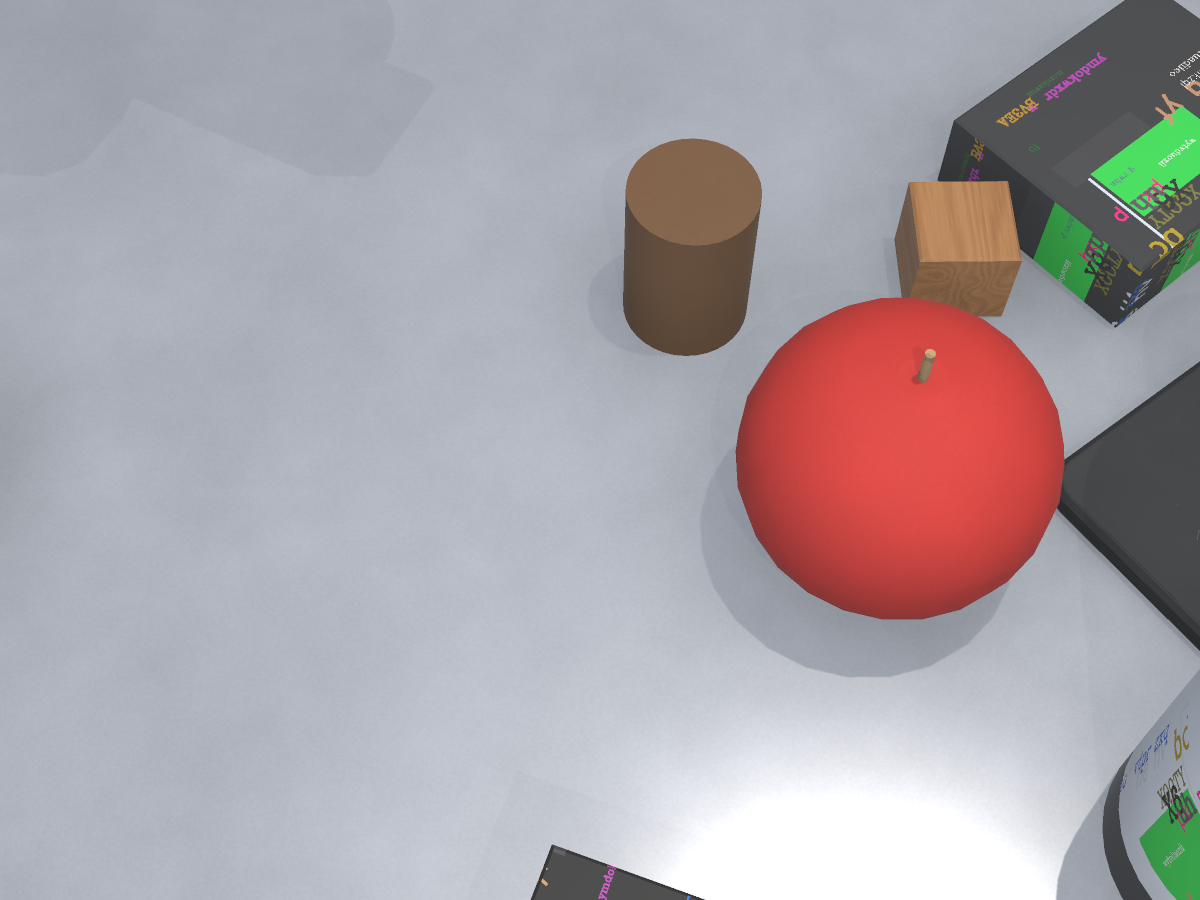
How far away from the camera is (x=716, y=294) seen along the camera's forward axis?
448 mm

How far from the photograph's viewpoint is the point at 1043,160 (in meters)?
0.471

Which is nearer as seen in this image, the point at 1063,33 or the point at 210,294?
the point at 210,294

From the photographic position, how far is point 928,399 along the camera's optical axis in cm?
37.6

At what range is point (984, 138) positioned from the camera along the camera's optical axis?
0.475m

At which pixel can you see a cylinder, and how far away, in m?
(689,245), 0.427 m

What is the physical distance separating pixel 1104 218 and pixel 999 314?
40mm

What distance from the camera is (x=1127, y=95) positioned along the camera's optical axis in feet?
1.587

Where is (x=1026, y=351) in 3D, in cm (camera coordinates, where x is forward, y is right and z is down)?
(47.2, 12.3, -2.8)

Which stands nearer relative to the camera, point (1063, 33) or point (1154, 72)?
point (1154, 72)

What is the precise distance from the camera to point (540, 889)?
0.322 m

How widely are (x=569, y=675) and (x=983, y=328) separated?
0.136 metres

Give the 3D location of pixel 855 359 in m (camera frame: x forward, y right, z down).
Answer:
(0.384, 0.060, -0.021)

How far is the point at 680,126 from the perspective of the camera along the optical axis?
515 mm

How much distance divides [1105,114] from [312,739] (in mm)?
287

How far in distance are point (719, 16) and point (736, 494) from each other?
179 mm

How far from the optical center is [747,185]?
437 mm
